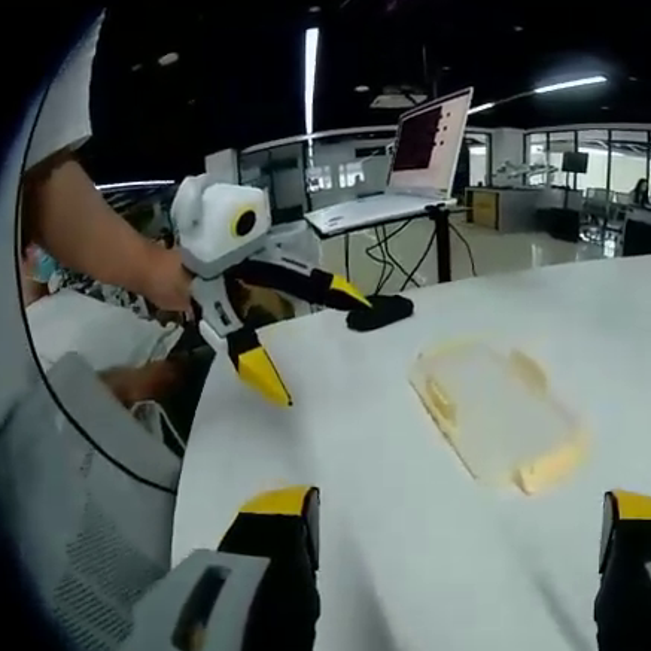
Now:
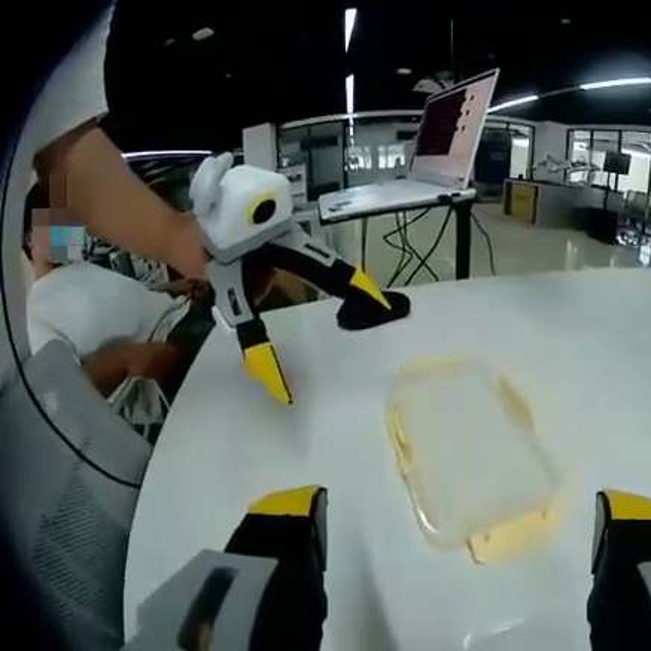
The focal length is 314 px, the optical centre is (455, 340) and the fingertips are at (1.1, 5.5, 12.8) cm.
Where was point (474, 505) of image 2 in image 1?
[513, 450]
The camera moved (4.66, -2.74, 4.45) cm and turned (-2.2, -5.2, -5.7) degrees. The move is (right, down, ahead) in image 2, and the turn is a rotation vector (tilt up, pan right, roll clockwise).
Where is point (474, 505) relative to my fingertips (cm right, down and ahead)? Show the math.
In image 1: (513, 450)
Lens distortion: too large to triangulate
Depth by eye ≈ 19.3 cm
Right of the camera ≈ 1.3 cm
Down from the camera ≈ 11.3 cm
Offset = (right, down, depth) - fingertips = (1.3, 11.3, 19.3) - (1.1, 5.5, 12.8) = (0.2, 5.8, 6.5) cm
Would the fingertips close on that exact spot? no
